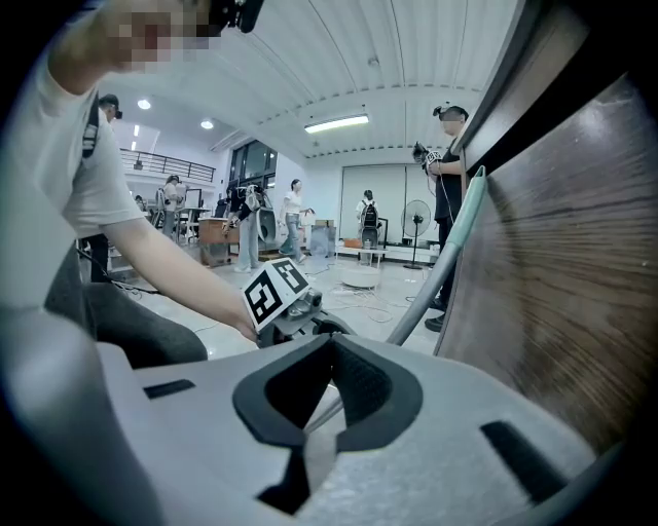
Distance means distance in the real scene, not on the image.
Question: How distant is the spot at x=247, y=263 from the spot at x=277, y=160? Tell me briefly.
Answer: The distance is about 4.58 m.

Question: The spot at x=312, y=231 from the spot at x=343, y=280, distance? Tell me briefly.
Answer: It comes to 2.53 m.

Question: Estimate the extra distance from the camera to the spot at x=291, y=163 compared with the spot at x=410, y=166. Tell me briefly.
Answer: About 1.17 m further away.

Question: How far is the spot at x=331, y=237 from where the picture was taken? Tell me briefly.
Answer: It's roughly 4.11 m from the lens.

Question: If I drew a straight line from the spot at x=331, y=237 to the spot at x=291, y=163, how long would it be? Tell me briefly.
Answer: It comes to 2.99 m.

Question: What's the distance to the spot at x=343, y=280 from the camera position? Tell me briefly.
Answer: 1.76 m, roughly.

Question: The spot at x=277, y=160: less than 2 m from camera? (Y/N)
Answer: N

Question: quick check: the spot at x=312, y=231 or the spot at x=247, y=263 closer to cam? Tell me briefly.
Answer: The spot at x=247, y=263 is in front.

